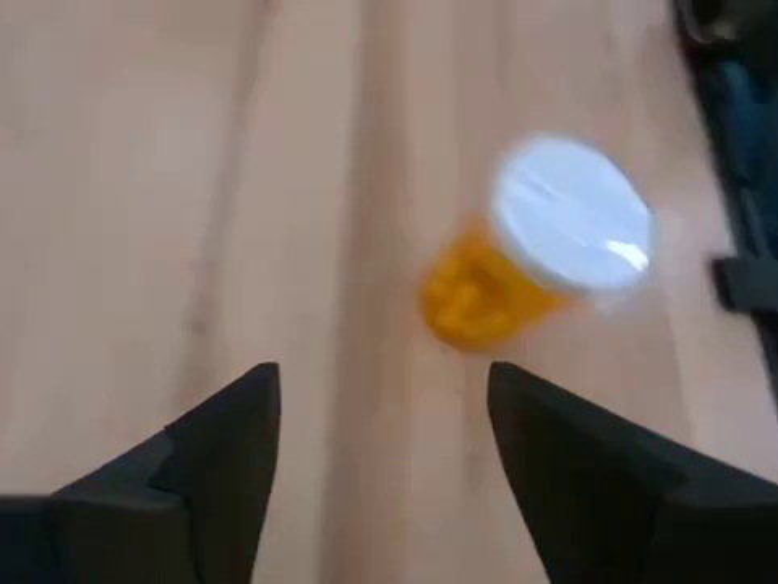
[INFO] wrist-cam fingertip alignment to the white cap near x=571, y=218: right: 2.0 inches, up: 1.1 inches
[INFO] TCP to the white cap near x=571, y=218 along tool axis: 1.6 inches
